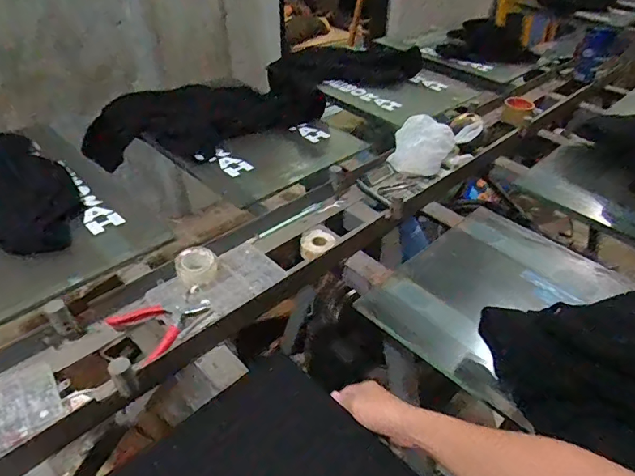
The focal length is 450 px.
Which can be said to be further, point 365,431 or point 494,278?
point 494,278

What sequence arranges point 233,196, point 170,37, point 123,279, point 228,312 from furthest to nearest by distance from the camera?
point 170,37 → point 233,196 → point 123,279 → point 228,312

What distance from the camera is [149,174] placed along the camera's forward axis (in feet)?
4.06

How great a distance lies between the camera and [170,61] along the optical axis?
6.955 ft

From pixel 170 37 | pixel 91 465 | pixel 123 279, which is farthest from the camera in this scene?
pixel 170 37

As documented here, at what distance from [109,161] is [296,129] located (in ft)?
1.73

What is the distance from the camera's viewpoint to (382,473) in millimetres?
559

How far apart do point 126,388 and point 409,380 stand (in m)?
0.38

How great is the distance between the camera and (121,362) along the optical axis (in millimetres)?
590

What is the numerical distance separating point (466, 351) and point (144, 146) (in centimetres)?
95.4

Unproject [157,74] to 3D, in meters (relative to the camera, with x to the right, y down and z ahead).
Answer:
(-0.648, -0.670, 1.912)

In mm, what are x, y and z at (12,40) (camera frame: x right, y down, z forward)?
(-1015, -660, 1606)

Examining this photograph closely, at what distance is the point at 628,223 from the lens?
91.0 centimetres

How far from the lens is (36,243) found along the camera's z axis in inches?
32.92

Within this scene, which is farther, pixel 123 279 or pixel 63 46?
pixel 63 46

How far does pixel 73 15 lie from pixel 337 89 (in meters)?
1.02

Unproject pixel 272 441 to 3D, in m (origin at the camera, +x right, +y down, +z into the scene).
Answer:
(-0.058, 0.269, 0.599)

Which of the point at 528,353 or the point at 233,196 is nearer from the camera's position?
the point at 528,353

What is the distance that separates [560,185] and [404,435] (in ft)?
2.51

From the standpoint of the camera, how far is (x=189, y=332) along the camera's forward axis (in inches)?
26.23

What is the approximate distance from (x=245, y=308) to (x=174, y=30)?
177.3 cm

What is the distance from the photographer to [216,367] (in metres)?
0.66

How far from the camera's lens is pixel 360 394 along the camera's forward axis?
598 mm
